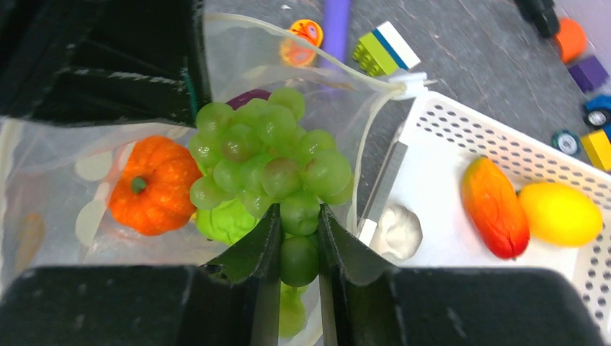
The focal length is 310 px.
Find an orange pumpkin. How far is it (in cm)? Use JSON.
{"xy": [153, 186], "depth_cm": 24.1}
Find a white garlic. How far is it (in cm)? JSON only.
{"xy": [398, 231], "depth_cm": 34.2}
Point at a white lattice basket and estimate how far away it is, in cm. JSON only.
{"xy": [504, 138], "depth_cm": 31.9}
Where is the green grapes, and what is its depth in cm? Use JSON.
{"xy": [270, 159], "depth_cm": 13.6}
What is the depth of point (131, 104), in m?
0.119
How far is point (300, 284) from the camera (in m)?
0.120
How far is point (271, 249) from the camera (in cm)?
9.1
